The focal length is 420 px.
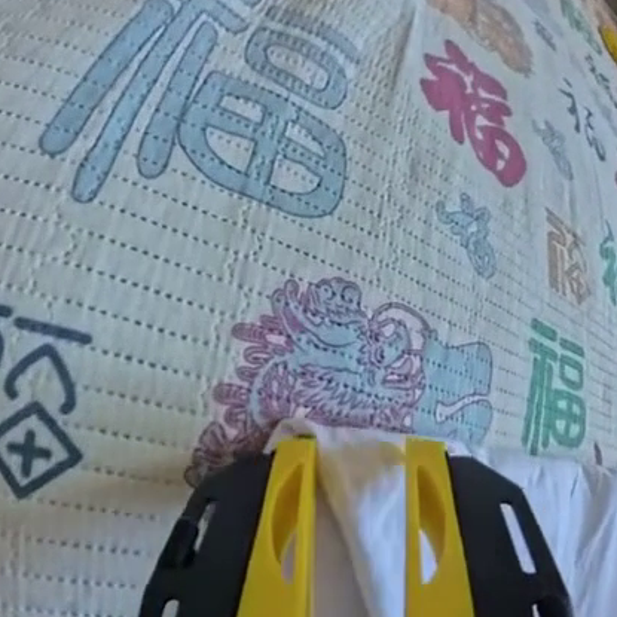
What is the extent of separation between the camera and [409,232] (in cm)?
23.6

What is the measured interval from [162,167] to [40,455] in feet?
0.41

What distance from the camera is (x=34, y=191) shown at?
5.84 inches

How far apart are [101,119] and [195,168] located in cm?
4.8

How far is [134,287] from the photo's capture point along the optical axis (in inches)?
6.21

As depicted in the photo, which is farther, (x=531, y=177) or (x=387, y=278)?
(x=531, y=177)

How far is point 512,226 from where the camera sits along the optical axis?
29.3cm

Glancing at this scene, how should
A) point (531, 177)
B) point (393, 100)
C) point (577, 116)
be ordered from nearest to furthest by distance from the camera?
point (393, 100)
point (531, 177)
point (577, 116)

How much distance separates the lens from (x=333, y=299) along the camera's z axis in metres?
0.20

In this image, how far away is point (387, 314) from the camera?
213 mm

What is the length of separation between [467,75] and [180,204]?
284 mm

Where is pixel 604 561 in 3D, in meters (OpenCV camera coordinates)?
(0.272, 0.215, 0.268)

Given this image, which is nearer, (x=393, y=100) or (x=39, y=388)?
(x=39, y=388)

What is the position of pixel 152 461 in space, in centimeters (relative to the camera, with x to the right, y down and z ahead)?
(-5.9, 5.3, 14.2)

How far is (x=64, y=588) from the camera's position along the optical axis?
0.371 feet

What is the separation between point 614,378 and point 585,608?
0.722 feet

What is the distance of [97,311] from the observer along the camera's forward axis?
14.8cm

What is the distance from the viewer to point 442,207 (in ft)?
0.84

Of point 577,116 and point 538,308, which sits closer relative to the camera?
point 538,308

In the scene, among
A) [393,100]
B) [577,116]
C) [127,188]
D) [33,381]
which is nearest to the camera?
[33,381]

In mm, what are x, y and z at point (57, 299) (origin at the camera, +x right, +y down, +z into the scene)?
(-92, -8, 142)

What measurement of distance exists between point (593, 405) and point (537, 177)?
208 millimetres

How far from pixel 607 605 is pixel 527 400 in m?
0.26
